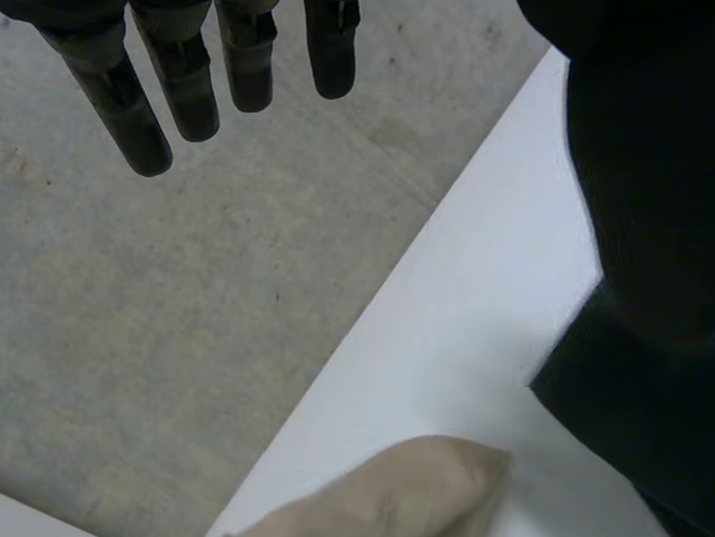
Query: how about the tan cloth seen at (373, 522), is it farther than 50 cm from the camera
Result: No
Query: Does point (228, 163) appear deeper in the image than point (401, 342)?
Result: Yes
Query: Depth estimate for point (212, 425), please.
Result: 61.5 cm
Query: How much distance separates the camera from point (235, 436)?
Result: 62.4 cm
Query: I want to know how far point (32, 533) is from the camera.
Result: 52.5 cm
